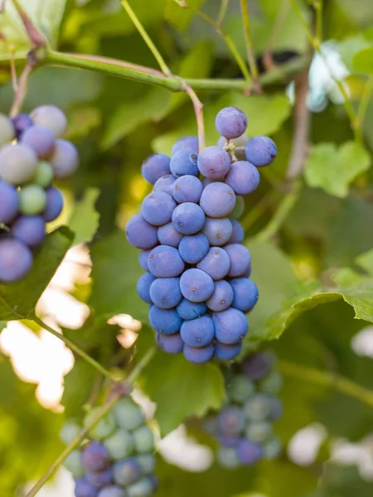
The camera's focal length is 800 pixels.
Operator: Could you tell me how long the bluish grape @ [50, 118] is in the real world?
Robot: 1.6 cm.
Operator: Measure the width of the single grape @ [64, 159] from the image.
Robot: 1.7 cm.
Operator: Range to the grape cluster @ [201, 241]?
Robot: 36.8 cm.
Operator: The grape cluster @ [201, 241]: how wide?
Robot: 5.7 cm.
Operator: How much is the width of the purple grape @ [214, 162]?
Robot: 1.5 cm.
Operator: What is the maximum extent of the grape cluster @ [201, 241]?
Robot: 11.7 cm.
